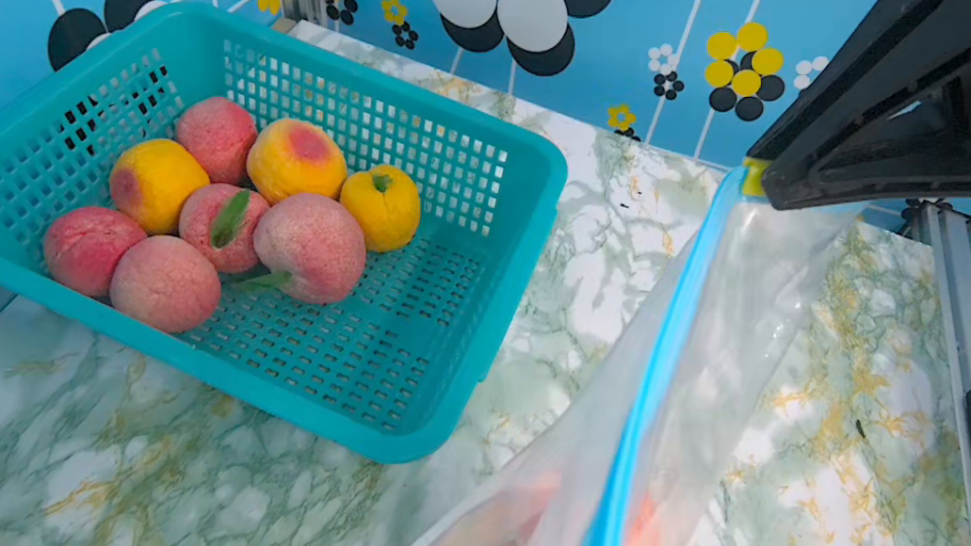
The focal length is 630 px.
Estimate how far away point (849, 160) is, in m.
0.190
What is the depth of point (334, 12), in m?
0.740
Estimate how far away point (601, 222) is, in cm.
59.2
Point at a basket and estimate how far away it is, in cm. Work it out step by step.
Position in the image: (367, 368)
Edges: (17, 100), (509, 322)
Apparent span = sqrt((509 - 17)**2 + (322 - 100)**2) = 540 px
Real span ~ 36.5 cm
Distance from the camera = focal length * real span / apparent span = 630 * 36.5 / 540 = 42.6 cm
